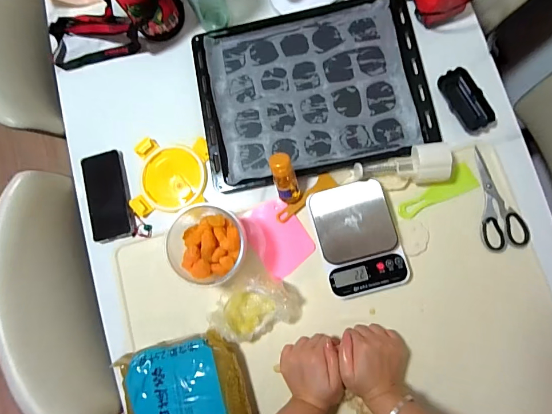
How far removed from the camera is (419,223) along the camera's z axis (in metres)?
0.590

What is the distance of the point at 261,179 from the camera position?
619 mm

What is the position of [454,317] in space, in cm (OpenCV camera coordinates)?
(29.0, 18.0, 57.8)

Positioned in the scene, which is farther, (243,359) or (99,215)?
(99,215)

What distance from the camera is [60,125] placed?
0.691 m

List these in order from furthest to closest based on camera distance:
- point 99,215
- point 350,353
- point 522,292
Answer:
point 99,215 → point 522,292 → point 350,353

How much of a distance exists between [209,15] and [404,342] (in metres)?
0.680

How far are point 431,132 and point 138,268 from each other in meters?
0.559

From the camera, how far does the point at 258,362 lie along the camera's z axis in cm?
59.8

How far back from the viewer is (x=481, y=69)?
60.0cm

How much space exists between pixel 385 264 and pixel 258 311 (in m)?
0.222

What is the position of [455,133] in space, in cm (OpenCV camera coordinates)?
(30.6, -12.5, 60.4)

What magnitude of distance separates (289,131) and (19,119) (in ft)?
1.601

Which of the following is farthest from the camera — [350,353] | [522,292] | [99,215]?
[99,215]

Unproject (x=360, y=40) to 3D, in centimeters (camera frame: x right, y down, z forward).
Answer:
(15.4, -30.4, 64.8)

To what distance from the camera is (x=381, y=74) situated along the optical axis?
633 millimetres

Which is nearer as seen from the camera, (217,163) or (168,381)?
(168,381)

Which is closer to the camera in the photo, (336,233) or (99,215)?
(336,233)

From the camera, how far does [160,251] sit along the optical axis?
0.641 meters

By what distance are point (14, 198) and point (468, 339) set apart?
2.585 ft

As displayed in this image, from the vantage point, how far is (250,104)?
0.654 meters

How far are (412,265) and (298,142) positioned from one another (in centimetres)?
28.6

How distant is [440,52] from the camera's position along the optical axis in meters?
0.615
